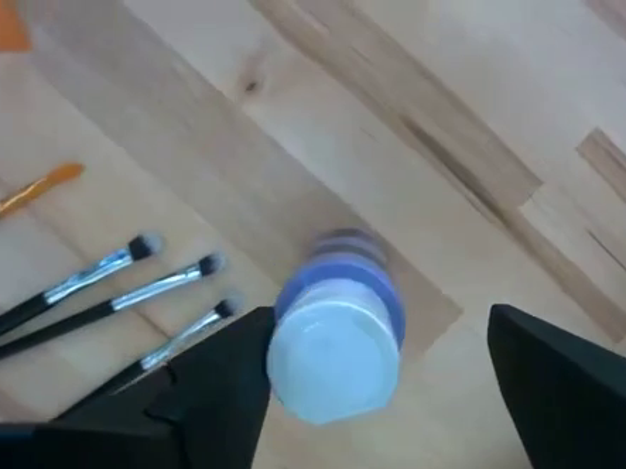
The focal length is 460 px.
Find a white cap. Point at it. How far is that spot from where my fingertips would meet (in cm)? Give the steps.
Where the fingertips would meet: at (393, 328), depth ≈ 10.9 cm
White cap: at (334, 346), depth ≈ 9.1 cm
Forward = object depth − fingertip depth = 9.1 − 10.9 = -1.8 cm
Right of the fingertips ≈ -1.3 cm
Down from the fingertips ≈ 0.1 cm
Total distance = √(forward² + right² + down²) = √((-1.8)² + (-1.3)² + 0.1²) = 2.2 cm
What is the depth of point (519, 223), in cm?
18.4
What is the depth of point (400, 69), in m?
0.175
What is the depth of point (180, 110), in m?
0.181
